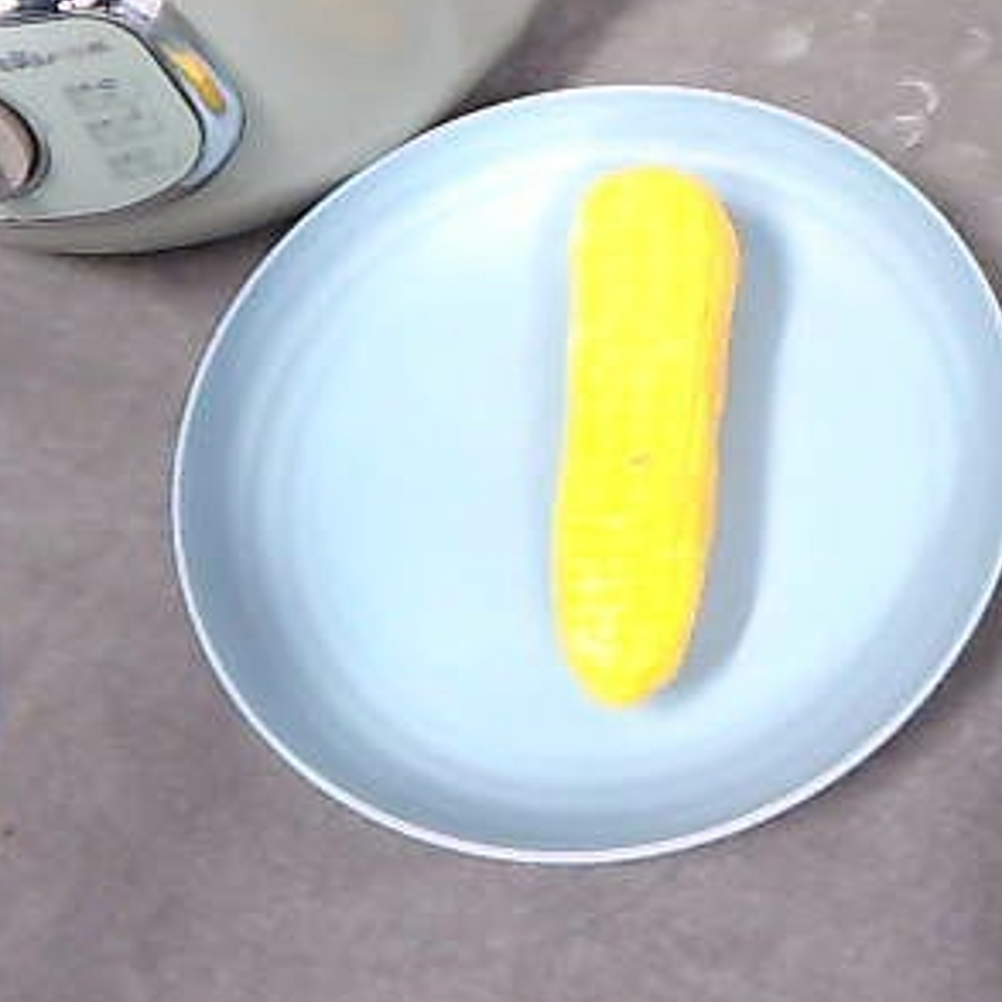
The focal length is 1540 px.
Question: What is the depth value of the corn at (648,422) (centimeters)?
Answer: 34.4 centimeters.

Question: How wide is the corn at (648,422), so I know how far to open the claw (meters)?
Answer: 0.035 meters.

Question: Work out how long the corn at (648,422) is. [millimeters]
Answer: 129 millimeters.

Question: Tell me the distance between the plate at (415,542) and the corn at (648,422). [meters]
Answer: 0.069 meters.

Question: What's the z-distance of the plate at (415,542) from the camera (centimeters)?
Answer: 37.3 centimeters.

